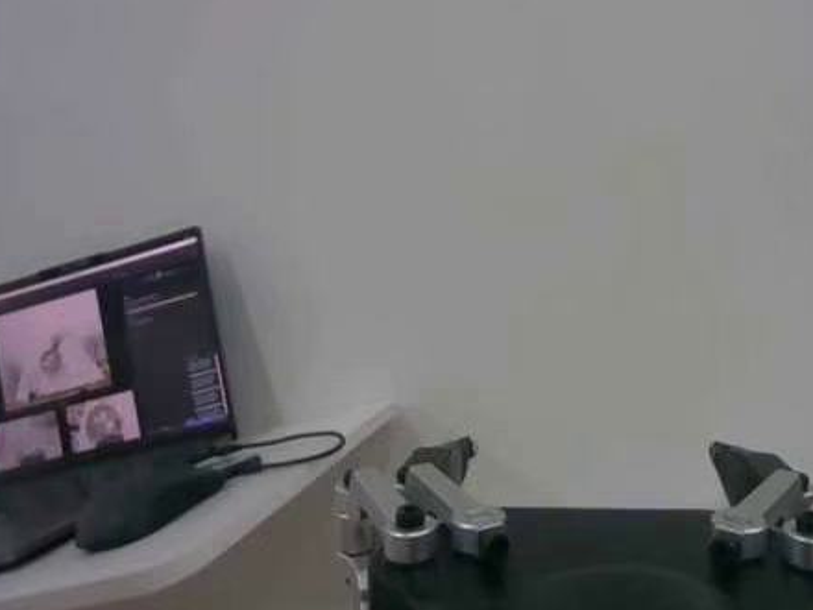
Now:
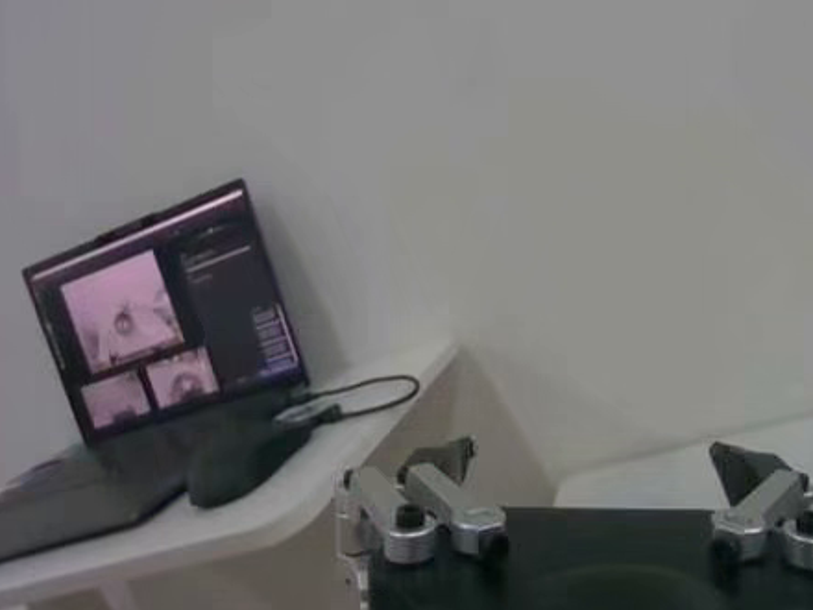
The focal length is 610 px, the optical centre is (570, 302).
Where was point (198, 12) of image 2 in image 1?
[182, 69]
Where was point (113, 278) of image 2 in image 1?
[49, 313]
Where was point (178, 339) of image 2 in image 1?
[106, 381]
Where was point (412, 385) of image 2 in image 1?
[338, 441]
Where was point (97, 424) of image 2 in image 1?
[0, 466]
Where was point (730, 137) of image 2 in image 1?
[672, 227]
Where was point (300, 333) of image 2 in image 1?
[234, 385]
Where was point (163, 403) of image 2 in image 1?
[77, 448]
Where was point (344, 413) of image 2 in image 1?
[264, 464]
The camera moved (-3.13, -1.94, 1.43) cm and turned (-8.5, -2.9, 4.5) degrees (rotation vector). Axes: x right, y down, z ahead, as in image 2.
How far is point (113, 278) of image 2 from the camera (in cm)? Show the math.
Match in image 1: (49, 313)
Lens distortion: small
With the camera's turn undone = (49, 313) rotated by (8.5, 2.9, -4.5) degrees = (97, 262)
Shift in x = 97 − 113 = -16 px
Pixels from centre = 97 − 570 = -473 px
Depth = (focal length × move right − pixels from centre × move ahead) / shift = (610 × (-3.13) − (-473) × 1.43) / (-16) = (-1909.3 − (-676.39)) / (-16) = -1232.91 / (-16) = 77.1 cm
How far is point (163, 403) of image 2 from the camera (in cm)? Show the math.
Match in image 1: (77, 448)
Lens distortion: small
With the camera's turn undone = (77, 448) rotated by (8.5, 2.9, -4.5) degrees = (147, 386)
Shift in y = 386 − 403 = -17 px
Pixels from centre = 386 − 302 = 84 px
Depth = (focal length × move down − pixels from centre × move ahead) / shift = (610 × (-1.94) − 84 × 1.43) / (-17) = (-1183.4 − 120.12) / (-17) = -1303.52 / (-17) = 76.7 cm
